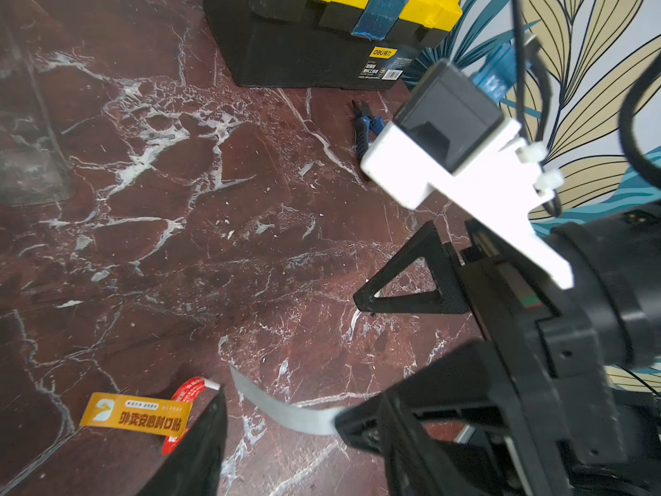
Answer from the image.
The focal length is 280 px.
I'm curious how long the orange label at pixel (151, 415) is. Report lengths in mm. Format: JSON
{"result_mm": 71}
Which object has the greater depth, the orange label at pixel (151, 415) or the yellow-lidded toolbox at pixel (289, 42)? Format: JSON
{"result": "yellow-lidded toolbox"}
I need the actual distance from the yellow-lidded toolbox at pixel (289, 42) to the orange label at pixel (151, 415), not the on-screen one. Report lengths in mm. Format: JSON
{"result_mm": 394}
